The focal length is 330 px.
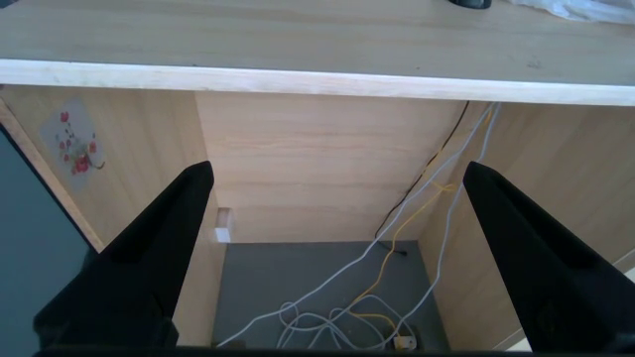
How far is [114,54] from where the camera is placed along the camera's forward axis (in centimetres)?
23.8

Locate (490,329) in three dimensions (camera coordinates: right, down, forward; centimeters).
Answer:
(45.2, 36.4, 84.0)

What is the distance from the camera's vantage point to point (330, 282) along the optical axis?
44.25 inches

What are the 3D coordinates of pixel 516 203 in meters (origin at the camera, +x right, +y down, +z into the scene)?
(0.064, 0.005, 0.103)

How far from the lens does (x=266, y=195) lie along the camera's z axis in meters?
1.021

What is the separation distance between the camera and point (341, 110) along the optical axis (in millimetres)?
811

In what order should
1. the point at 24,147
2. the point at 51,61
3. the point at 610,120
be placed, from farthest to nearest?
the point at 610,120 → the point at 24,147 → the point at 51,61

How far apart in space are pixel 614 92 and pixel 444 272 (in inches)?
34.27

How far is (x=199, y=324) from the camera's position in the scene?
869mm

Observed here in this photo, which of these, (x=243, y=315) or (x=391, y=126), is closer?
(x=391, y=126)

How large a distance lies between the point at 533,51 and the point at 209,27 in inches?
11.34

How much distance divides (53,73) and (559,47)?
42.1 centimetres

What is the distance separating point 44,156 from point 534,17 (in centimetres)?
51.3

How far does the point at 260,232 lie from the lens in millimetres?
1162

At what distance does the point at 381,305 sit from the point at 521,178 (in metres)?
0.603

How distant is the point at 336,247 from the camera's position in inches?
47.35

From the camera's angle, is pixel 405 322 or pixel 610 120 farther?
pixel 405 322

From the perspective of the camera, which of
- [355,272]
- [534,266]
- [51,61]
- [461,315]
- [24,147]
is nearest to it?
[534,266]

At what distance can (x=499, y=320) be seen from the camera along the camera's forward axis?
80.5 centimetres

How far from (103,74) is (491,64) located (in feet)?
0.991

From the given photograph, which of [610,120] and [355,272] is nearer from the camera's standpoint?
[610,120]

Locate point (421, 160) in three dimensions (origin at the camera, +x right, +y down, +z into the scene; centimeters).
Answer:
(31.1, -8.5, 96.1)

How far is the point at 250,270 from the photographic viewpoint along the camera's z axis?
1.126 metres
